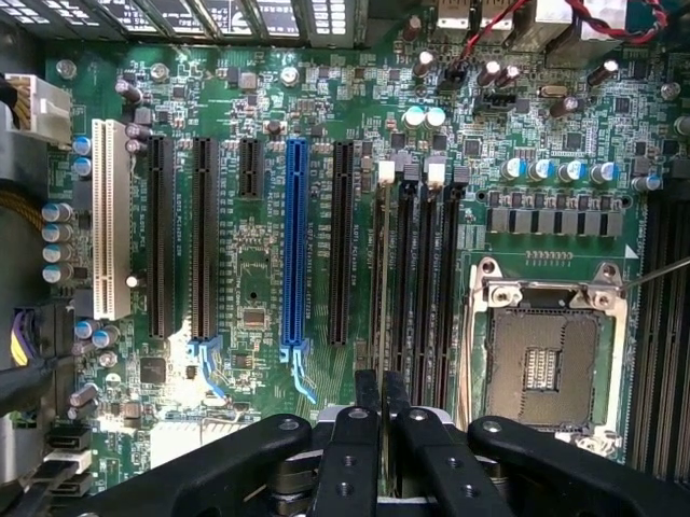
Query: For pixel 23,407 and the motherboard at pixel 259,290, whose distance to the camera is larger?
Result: The motherboard at pixel 259,290 is farther.
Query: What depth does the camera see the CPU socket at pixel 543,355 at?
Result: Depth: 7.8 in.
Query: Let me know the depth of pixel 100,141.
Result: About 6.9 in from the camera.
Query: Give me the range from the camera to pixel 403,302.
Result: The depth is 7.6 in.
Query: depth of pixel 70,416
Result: Pixel 70,416 sits about 7.4 in away.
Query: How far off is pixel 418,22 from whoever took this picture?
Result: 6.9 in or so.
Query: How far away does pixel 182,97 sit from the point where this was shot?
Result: 7.4 in from the camera.
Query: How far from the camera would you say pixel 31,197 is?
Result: Estimated at 7.2 in.
